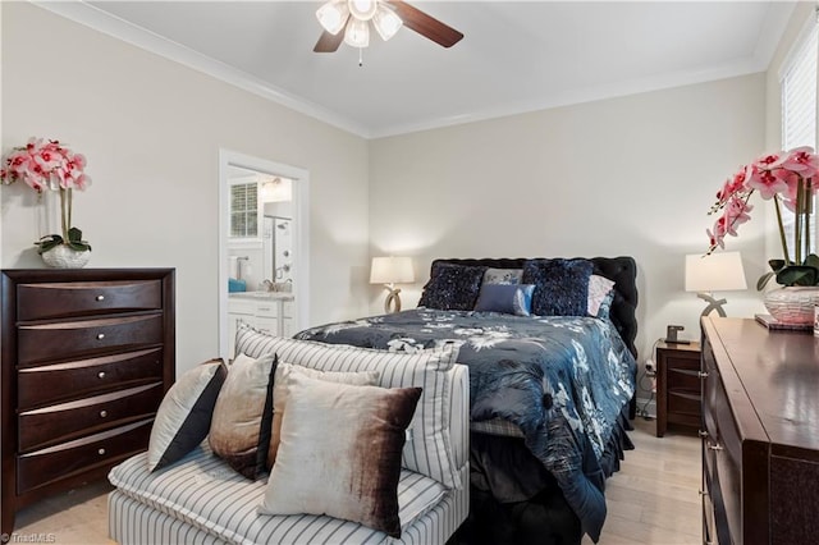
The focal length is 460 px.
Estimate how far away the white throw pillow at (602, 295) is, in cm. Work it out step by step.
Endpoints: (600, 275), (596, 317)
Physical size: about 31.0 cm
Size in pixels = sqrt((600 - 596)^2 + (317 - 275)^2) = 42 px
Distance = focal length * physical size / size in pixels = 460 * 31.0 / 42 = 339.5 cm
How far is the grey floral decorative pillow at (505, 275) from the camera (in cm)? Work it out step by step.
Endpoints: (483, 276), (522, 276)
Physical size: about 31.6 cm
Size in pixels = 522 - 483 = 39 px
Distance = focal length * physical size / size in pixels = 460 * 31.6 / 39 = 372.7 cm
